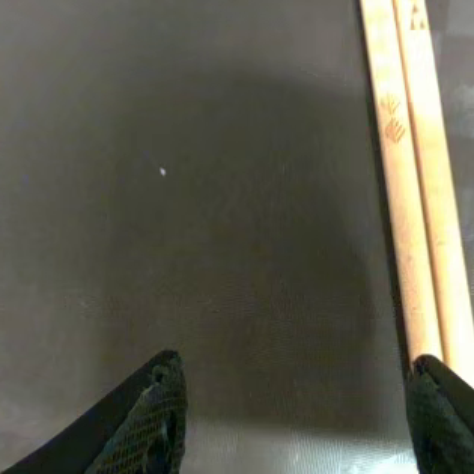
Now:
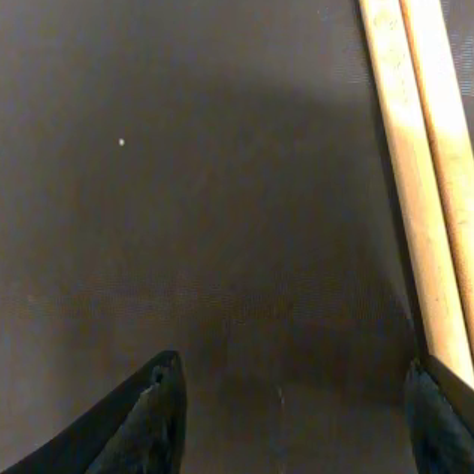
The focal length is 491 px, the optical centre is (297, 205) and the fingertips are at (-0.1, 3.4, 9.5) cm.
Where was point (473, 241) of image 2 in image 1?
[448, 259]
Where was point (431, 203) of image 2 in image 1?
[415, 227]
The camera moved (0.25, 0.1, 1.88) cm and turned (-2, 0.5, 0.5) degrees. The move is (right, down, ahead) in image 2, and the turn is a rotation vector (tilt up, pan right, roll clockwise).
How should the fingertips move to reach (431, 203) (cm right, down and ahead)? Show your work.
Same point in image 1: (415, 227)
Lens distortion: too large to triangulate
Estimated depth: about 9.8 cm
Right of the camera = (x - centre x) * depth / focal length = (431 - 297) * 9.8 / 491 = 2.7 cm
Down from the camera = (y - centre y) * depth / focal length = (203 - 205) * 9.8 / 491 = 0.0 cm
Offset = (right, down, depth) - fingertips = (2.7, 0.0, 9.8) - (-0.1, 3.4, 9.5) = (2.8, -3.4, 0.3) cm
Between the fingers? no
